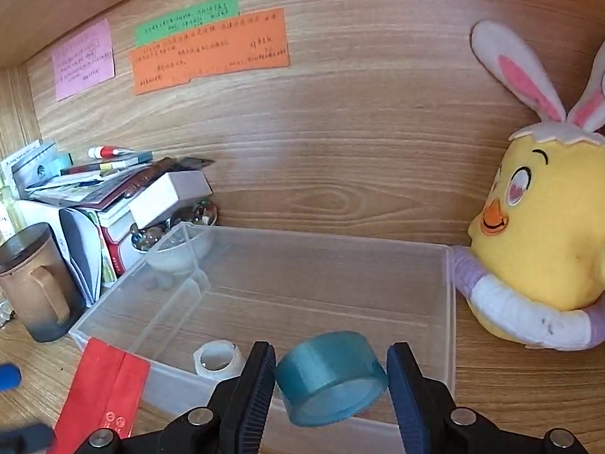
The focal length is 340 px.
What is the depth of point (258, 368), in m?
0.096
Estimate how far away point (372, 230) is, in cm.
37.4
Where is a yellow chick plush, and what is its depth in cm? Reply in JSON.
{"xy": [546, 273], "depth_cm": 18.5}
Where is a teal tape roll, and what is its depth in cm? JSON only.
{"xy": [333, 374], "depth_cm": 10.0}
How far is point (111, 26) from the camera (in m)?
0.276
